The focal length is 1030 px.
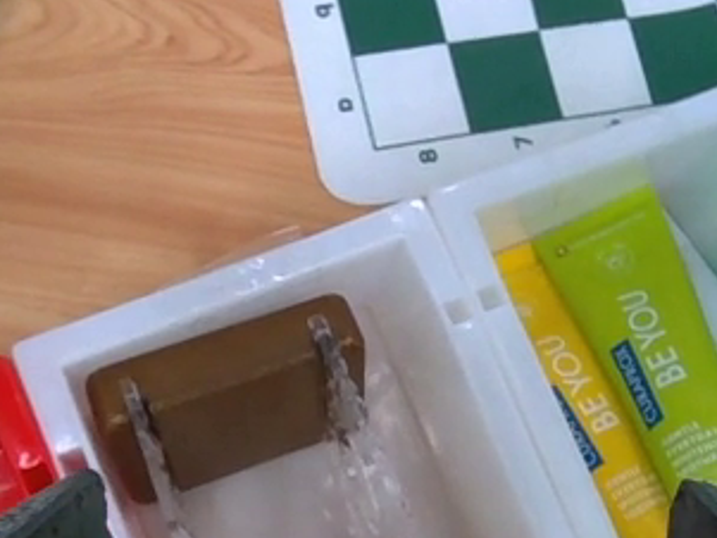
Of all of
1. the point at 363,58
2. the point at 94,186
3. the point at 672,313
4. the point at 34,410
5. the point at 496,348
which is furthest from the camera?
the point at 363,58

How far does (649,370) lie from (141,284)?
0.565 feet

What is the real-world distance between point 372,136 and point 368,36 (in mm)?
39

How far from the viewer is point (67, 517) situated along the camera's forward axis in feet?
0.421

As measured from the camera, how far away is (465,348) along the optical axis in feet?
0.938

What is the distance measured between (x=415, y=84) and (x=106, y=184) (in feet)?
0.387

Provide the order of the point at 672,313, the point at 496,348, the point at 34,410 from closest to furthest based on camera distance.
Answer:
the point at 34,410
the point at 496,348
the point at 672,313

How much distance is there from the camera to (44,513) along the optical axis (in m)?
0.122

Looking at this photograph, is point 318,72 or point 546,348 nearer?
point 546,348

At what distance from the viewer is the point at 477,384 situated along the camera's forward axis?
28.4 centimetres

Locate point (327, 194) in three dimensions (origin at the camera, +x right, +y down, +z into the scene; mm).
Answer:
(-11, -26, 376)

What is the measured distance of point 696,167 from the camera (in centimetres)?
33.8

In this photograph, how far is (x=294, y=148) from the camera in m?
0.379

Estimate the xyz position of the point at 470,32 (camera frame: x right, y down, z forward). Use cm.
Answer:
(4.3, -8.8, 39.9)

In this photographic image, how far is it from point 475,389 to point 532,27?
0.176m

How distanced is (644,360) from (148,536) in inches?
6.36

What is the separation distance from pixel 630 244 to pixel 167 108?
0.169 m

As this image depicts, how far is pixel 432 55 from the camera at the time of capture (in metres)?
0.394

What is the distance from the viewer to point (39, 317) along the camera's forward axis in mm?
351

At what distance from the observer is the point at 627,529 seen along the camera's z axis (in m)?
0.310

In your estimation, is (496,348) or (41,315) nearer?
(496,348)

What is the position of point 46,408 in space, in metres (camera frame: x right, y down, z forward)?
(-0.080, 0.036, 0.267)
